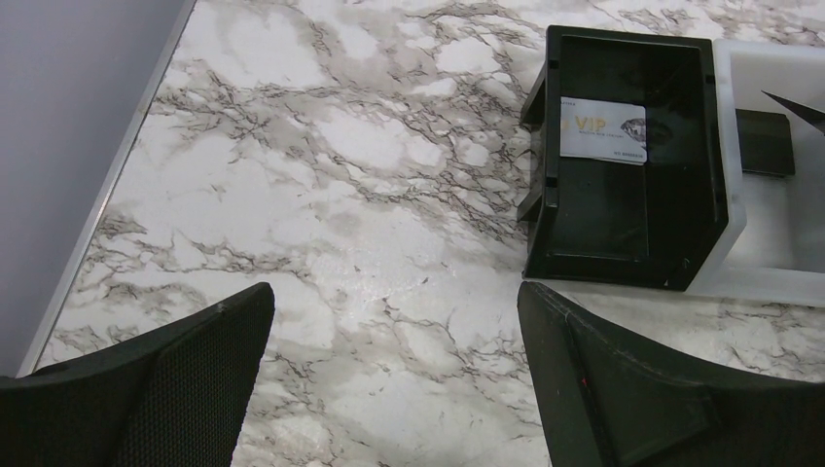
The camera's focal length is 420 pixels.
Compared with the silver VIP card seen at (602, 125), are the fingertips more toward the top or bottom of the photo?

bottom

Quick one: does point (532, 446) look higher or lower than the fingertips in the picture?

lower

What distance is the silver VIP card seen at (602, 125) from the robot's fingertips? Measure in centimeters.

29.8 cm

